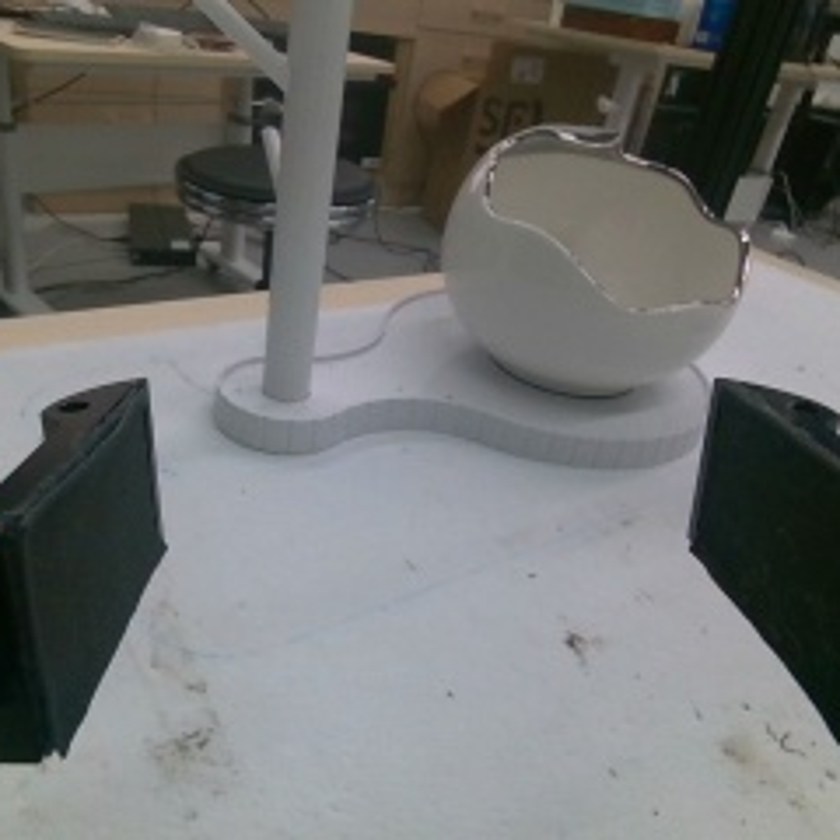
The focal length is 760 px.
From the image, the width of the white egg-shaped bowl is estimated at 12.6 cm.
